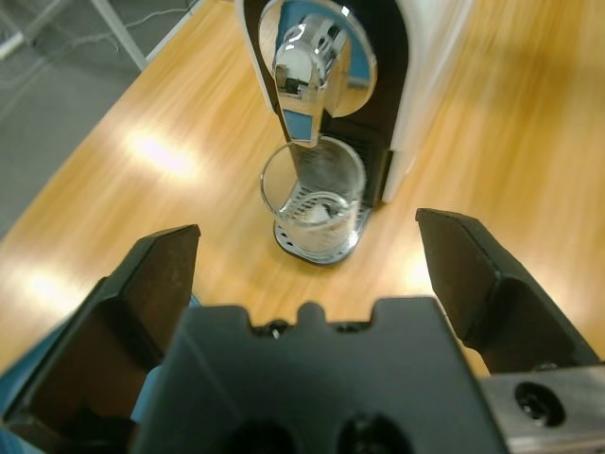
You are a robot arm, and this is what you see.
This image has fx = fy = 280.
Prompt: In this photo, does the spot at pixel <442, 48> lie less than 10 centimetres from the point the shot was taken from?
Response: no

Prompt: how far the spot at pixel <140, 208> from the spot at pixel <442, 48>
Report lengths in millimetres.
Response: 339 millimetres

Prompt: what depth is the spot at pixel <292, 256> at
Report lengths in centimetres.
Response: 29.2 centimetres

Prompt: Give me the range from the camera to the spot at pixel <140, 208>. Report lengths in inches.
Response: 13.3 inches

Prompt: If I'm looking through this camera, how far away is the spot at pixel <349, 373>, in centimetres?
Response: 4.6 centimetres

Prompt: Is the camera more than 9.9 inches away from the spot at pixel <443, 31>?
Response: no

